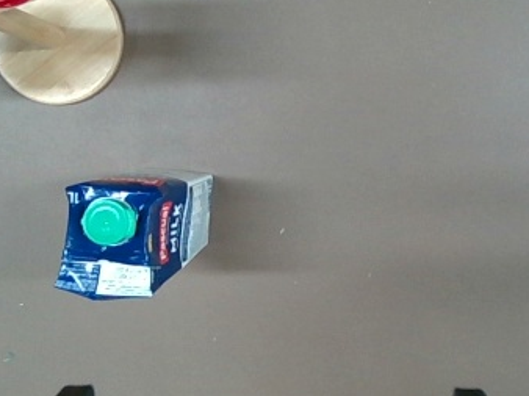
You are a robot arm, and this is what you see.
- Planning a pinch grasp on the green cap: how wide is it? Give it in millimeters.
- 36mm.
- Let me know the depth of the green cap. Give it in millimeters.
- 402mm.
